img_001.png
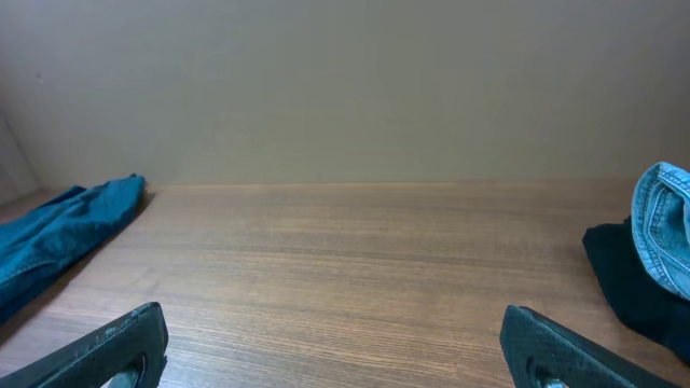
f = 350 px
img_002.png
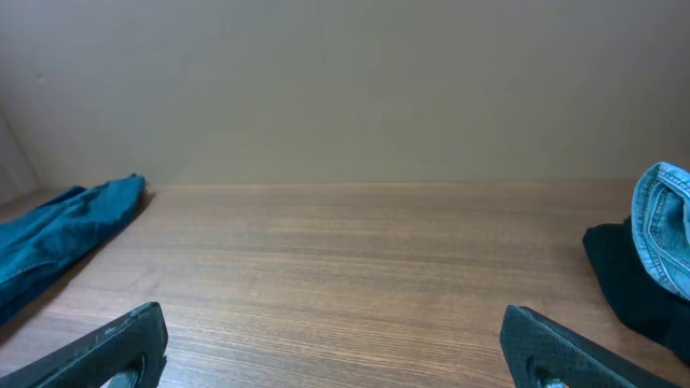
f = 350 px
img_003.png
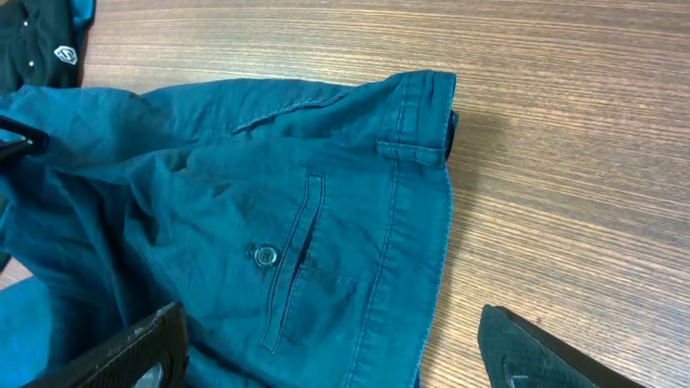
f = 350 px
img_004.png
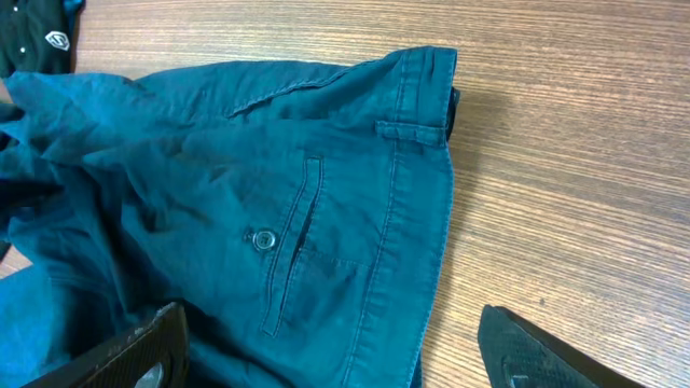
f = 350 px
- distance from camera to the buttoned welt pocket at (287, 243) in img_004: 243 millimetres.
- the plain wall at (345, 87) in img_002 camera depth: 576 millimetres.
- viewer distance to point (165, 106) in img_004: 322 millimetres.
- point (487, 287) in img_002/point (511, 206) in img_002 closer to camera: Point (487, 287) in img_002.
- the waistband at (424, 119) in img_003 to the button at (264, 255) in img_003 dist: 143 millimetres.
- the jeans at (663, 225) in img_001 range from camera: 288 millimetres.
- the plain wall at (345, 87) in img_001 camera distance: 576 millimetres.
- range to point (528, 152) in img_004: 218 millimetres.
